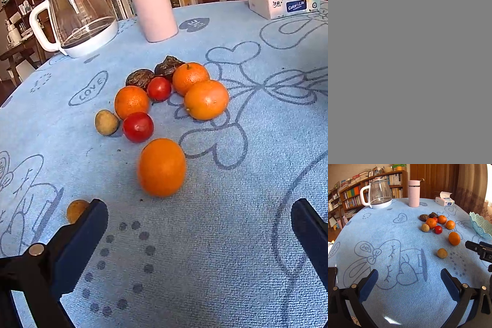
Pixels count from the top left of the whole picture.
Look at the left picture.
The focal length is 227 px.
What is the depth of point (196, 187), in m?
0.17
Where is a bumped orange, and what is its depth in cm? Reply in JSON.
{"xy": [161, 167], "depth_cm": 15.2}
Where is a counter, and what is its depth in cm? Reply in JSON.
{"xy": [236, 265], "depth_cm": 12.2}
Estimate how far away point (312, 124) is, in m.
0.18
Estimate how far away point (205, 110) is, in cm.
20.1
